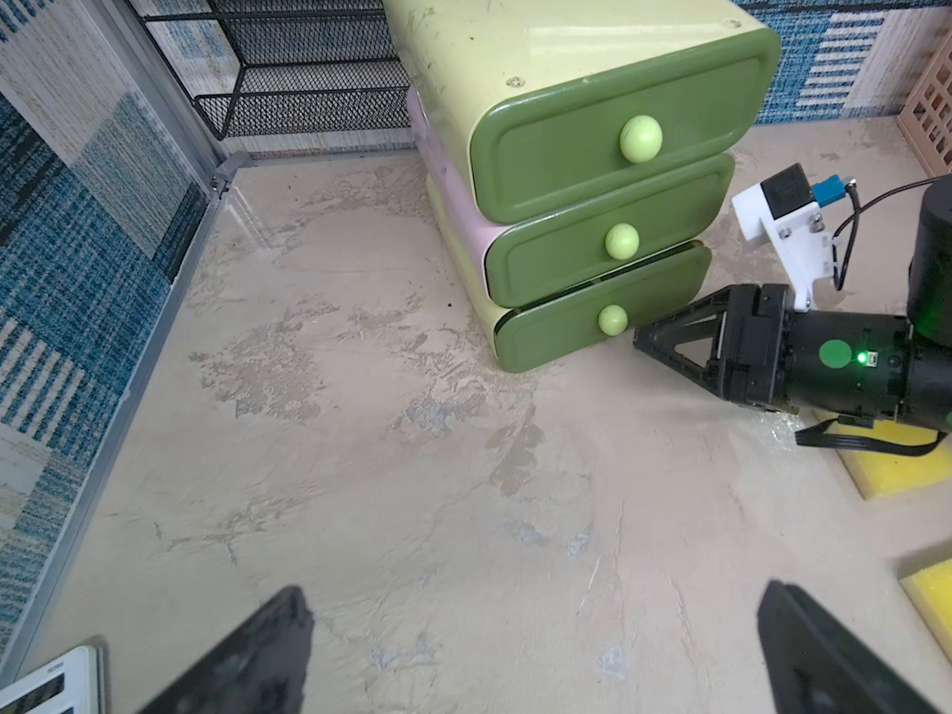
How far should the end effector advance along its axis to be level with the bottom drawer at 534,333? Answer: around 10.7in
Is the bottom drawer at 534,333 on the gripper's line, within 2in? True or false? Answer: false
